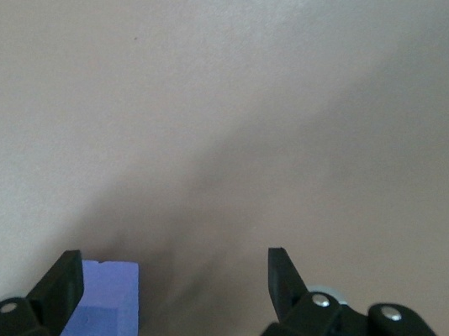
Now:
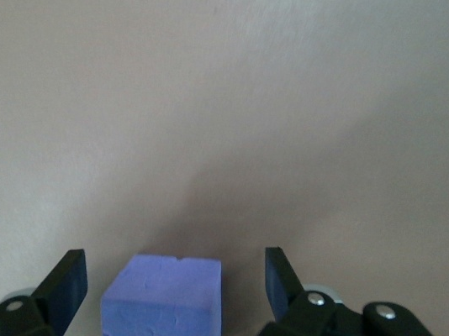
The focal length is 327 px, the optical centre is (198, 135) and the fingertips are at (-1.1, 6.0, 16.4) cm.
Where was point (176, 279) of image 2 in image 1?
[94, 281]
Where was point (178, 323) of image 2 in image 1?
[89, 322]
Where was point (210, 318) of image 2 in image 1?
[117, 316]
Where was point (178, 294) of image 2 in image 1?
[92, 295]
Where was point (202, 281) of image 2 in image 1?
[116, 283]
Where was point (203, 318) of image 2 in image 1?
[110, 317]
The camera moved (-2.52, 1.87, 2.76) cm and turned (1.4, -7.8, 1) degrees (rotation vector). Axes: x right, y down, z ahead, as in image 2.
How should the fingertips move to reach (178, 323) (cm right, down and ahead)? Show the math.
Same point in image 1: (89, 322)
Lens distortion: small
Corrected for the turn = (89, 322) rotated by (-1.4, 7.8, -1) degrees = (139, 328)
Parallax in x = 139 − 178 = -39 px
Pixels from centre = 139 − 198 = -59 px
Depth = (focal length × move right − pixels from centre × move ahead) / parallax = (327 × (-2.52) − (-59) × 2.76) / (-39) = (-824.04 − (-162.84)) / (-39) = -661.2 / (-39) = 17.0 cm
Right of the camera ≈ -1.0 cm
Down from the camera ≈ 10.0 cm
Offset = (right, down, depth) − fingertips = (-1.0, 10.0, 17.0) − (-1.1, 6.0, 16.4) = (0.1, 4.0, 0.6) cm
Would the fingertips close on that exact spot? no
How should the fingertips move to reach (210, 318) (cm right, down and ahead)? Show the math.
Same point in image 1: (117, 316)
Lens distortion: small
Corrected for the turn = (117, 316) rotated by (-1.4, 7.8, -1) degrees = (165, 323)
Parallax in x = 165 − 210 = -45 px
Pixels from centre = 165 − 198 = -33 px
Depth = (focal length × move right − pixels from centre × move ahead) / parallax = (327 × (-2.52) − (-33) × 2.76) / (-45) = (-824.04 − (-91.08)) / (-45) = -732.96 / (-45) = 16.3 cm
Right of the camera = (x − centre x) × depth / focal length = (210 − 198) × 16.3 / 327 = 0.6 cm
Down from the camera = (y − centre y) × depth / focal length = (318 − 135) × 16.3 / 327 = 9.1 cm
Offset = (right, down, depth) − fingertips = (0.6, 9.1, 16.3) − (-1.1, 6.0, 16.4) = (1.7, 3.1, -0.1) cm
Would the fingertips close on that exact spot? no
